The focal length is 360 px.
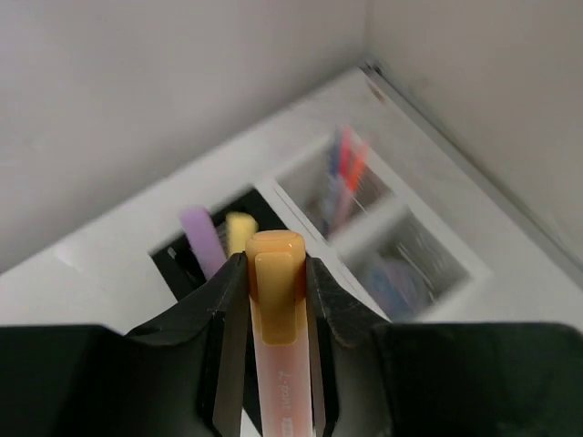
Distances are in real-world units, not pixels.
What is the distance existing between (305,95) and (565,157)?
1.171ft

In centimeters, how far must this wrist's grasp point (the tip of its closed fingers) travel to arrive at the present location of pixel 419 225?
19.1

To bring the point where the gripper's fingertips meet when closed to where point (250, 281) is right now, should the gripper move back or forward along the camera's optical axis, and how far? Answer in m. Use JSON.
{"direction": "back", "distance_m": 0.018}

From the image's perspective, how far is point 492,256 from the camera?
413mm

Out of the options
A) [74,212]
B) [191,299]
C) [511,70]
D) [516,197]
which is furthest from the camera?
[74,212]

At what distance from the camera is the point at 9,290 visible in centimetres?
42.9

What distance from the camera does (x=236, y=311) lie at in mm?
98

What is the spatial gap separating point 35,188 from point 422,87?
512 millimetres

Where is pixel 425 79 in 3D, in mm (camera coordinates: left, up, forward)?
(-177, 194, 476)

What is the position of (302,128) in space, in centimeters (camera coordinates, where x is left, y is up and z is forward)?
(-1.2, 13.2, 49.6)

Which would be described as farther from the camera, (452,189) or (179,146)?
(179,146)

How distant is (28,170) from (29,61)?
13.2cm

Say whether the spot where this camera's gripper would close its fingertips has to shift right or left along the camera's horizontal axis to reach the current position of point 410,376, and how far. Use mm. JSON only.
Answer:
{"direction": "right", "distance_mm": 17}

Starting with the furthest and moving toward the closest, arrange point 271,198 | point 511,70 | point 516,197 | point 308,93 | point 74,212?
point 308,93
point 74,212
point 516,197
point 511,70
point 271,198

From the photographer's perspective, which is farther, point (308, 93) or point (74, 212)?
point (308, 93)

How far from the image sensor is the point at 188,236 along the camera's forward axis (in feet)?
0.942

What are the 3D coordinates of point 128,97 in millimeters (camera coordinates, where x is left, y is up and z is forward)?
(186, 142, 399)

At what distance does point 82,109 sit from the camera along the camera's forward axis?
14.89 inches

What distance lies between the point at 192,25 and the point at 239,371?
1.258 ft

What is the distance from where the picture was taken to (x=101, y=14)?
32.0cm

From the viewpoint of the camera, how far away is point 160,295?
1.371 ft

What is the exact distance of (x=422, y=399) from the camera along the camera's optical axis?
0.101 feet

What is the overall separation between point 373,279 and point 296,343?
0.682 feet

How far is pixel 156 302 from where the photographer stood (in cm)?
41.5

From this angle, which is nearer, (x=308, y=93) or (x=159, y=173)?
(x=159, y=173)

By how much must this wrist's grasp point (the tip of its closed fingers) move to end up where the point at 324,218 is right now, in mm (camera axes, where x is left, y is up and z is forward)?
(-38, 22, 219)

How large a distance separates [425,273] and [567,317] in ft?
0.618
